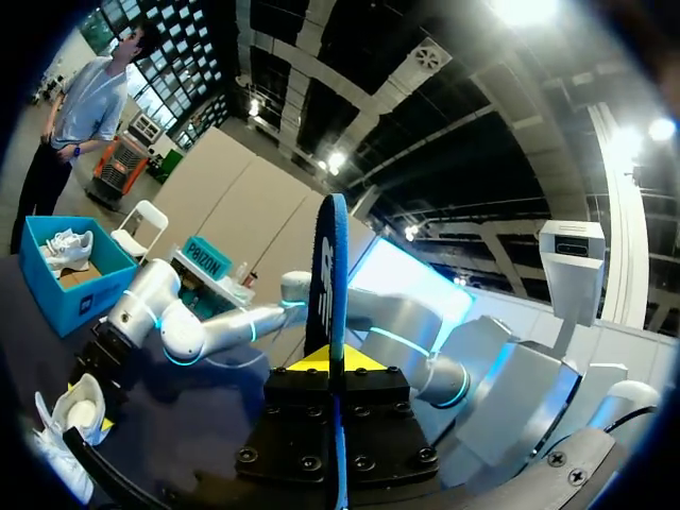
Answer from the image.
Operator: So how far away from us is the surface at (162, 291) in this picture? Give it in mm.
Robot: 345
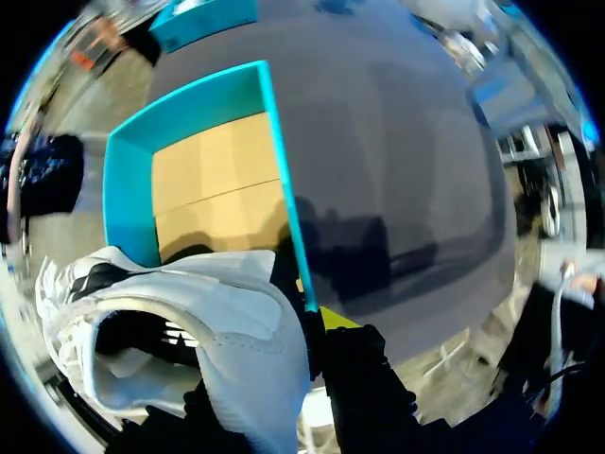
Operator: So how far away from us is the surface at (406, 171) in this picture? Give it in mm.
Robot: 342
